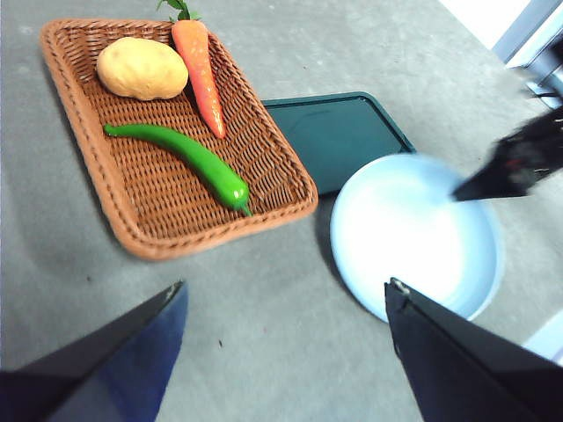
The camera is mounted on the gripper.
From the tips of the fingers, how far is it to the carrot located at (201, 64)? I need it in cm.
38.7
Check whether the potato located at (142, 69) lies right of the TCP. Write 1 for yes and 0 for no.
0
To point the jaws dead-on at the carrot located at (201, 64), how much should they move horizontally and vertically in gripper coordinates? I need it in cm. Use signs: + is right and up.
[-9.9, 6.9]
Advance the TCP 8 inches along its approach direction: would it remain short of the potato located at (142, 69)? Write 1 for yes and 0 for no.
1
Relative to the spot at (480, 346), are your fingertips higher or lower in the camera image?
higher
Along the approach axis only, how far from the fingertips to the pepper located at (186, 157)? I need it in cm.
29.3
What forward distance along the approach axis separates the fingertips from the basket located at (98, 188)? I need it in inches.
7.5
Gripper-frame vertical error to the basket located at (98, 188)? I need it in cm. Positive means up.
-2.3
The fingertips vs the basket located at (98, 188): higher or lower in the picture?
lower
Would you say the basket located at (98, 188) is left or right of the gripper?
left
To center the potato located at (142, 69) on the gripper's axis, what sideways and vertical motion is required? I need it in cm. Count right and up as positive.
[-15.1, 6.4]
